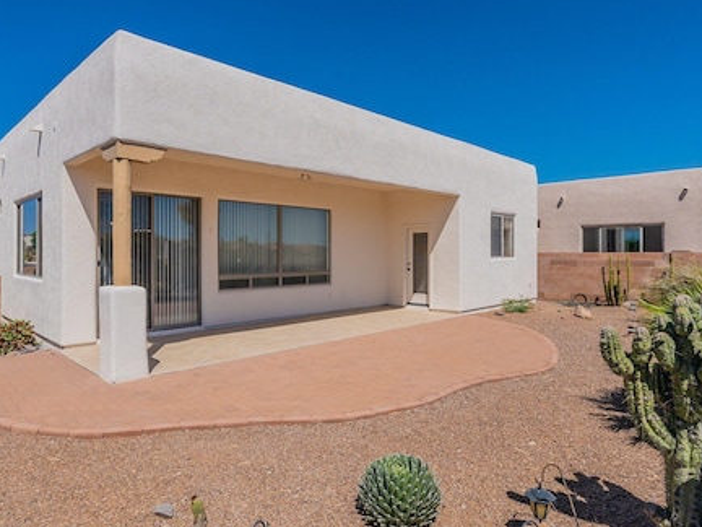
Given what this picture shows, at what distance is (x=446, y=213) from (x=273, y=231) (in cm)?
508

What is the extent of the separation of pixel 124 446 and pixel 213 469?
110cm

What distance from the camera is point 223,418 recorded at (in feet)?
16.6

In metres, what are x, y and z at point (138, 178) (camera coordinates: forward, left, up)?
(8.78, 4.14, 1.67)

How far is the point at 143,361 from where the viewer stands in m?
6.55

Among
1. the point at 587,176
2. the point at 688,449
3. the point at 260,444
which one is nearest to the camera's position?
the point at 688,449

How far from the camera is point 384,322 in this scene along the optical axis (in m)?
11.5

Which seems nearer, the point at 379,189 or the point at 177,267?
the point at 177,267

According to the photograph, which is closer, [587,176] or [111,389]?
[111,389]

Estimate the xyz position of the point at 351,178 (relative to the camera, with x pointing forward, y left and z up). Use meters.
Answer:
(9.96, -0.01, 1.89)

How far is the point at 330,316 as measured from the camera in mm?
12197

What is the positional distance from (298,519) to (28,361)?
6458mm

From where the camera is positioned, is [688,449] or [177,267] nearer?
[688,449]

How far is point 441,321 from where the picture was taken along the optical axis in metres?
11.9

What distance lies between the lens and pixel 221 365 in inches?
287

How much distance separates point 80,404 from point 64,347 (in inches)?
125

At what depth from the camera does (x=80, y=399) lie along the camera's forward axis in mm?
5656

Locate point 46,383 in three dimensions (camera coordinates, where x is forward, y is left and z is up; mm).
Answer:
(6339, 4233, -1651)

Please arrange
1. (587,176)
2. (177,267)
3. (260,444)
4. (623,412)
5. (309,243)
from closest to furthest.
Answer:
(260,444)
(623,412)
(177,267)
(309,243)
(587,176)

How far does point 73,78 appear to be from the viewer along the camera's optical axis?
7.66 m

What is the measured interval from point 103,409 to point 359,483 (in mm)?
3421

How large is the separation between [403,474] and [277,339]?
640 centimetres

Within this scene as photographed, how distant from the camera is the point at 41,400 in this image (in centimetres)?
562
